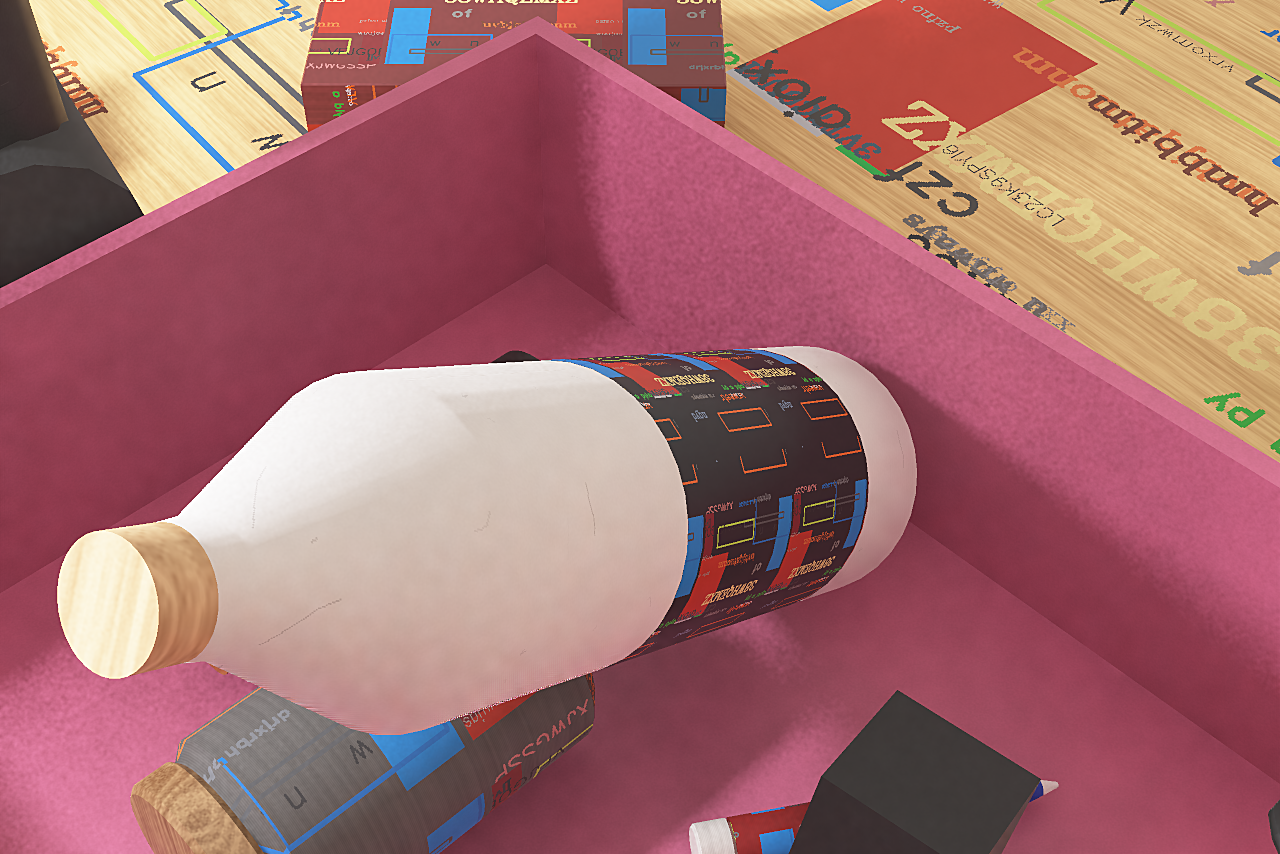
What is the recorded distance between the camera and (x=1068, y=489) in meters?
0.562

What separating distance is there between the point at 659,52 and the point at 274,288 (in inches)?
8.45

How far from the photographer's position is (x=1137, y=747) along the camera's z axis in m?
0.569

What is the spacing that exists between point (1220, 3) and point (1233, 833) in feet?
1.675

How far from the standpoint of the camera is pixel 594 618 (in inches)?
16.48

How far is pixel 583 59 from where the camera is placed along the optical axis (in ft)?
2.111

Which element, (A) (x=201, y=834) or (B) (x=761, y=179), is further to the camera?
(B) (x=761, y=179)

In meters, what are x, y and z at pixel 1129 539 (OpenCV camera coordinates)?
(0.160, 0.037, 0.553)

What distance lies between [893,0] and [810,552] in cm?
46.6

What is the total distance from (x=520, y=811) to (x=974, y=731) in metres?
0.156

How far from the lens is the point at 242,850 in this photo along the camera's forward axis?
1.529 ft

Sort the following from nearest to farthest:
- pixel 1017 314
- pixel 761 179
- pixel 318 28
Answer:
pixel 1017 314
pixel 761 179
pixel 318 28

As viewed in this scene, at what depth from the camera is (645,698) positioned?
1.907 ft

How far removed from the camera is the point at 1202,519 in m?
0.523

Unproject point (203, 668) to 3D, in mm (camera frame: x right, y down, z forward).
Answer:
(-152, 84, 589)

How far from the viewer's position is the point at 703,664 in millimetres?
591

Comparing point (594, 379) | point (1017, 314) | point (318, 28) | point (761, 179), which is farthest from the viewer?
point (318, 28)

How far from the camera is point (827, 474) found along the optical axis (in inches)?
20.49

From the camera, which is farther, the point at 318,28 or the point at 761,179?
the point at 318,28

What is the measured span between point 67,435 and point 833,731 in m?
0.286

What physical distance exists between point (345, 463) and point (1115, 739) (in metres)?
0.316

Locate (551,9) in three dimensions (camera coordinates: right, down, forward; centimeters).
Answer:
(-4.0, -18.9, 76.3)

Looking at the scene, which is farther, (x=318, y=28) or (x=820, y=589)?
(x=318, y=28)
